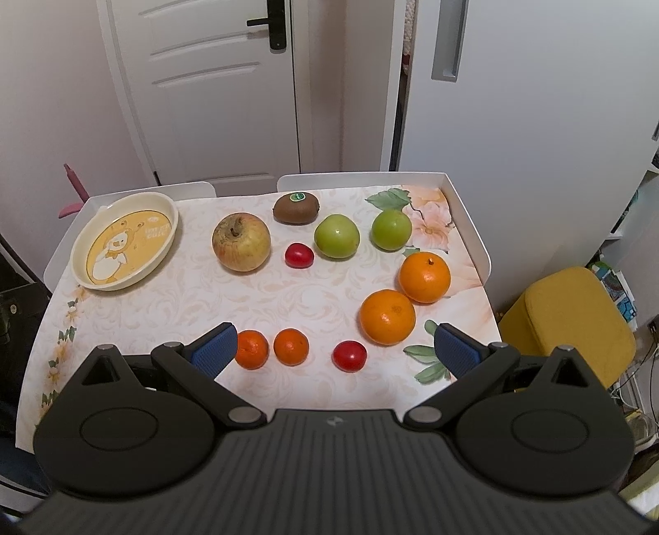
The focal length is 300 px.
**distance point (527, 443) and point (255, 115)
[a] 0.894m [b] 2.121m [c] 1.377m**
[c] 1.377m

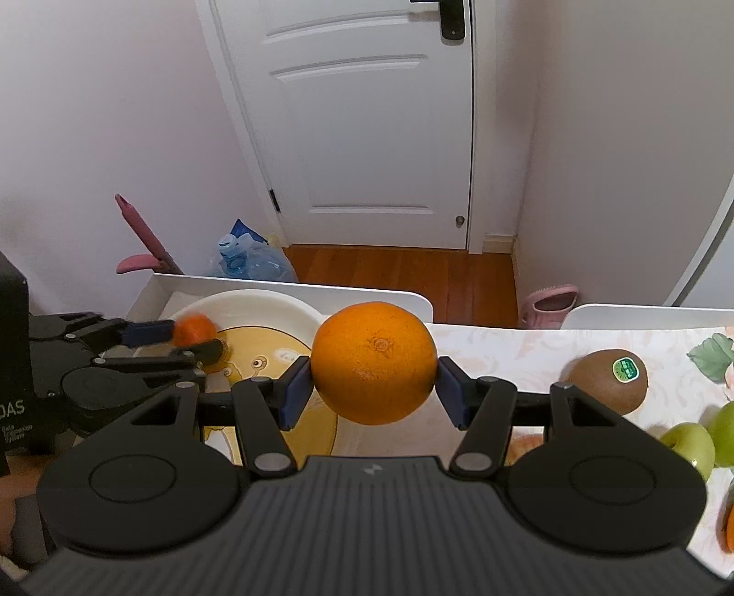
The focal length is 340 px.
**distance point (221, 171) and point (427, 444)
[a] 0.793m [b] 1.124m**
[b] 1.124m

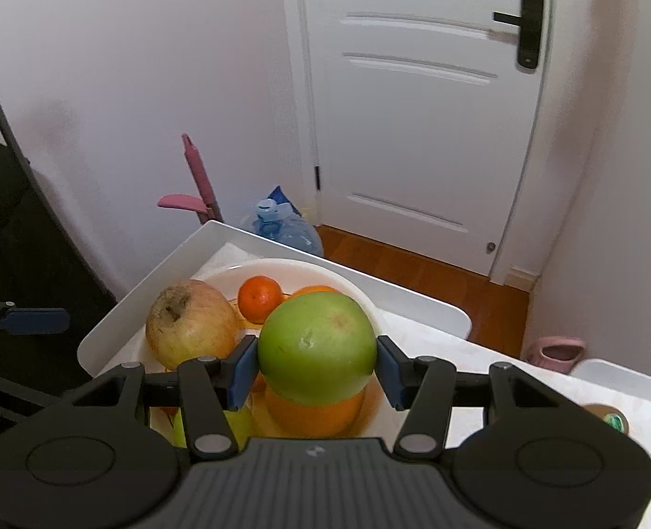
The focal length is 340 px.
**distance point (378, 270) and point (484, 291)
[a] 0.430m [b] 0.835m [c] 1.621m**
[a] 0.430m

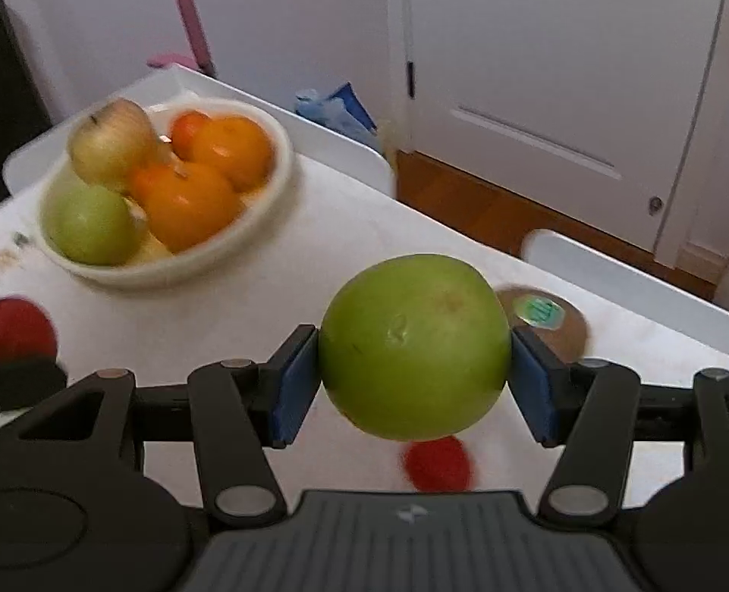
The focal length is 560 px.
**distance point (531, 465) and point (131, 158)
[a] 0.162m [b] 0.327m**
[b] 0.327m

